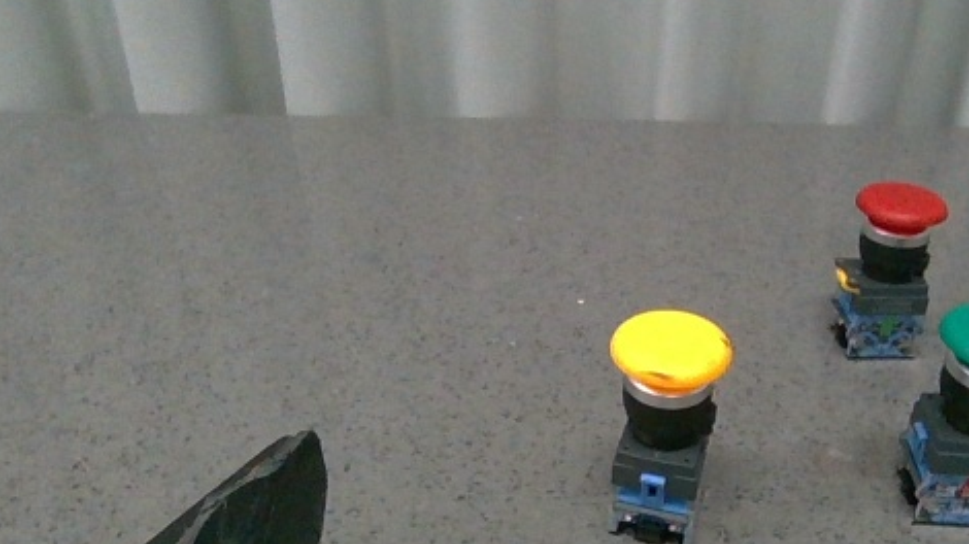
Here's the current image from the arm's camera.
Checking the red cap at (901, 209) against the yellow cap at (673, 353), the farther from the camera turns out to be the red cap.
Measured across, the yellow cap at (673, 353) comes to 3.8 cm.
Edge to edge, the red cap at (901, 209) spans 3.7 cm.
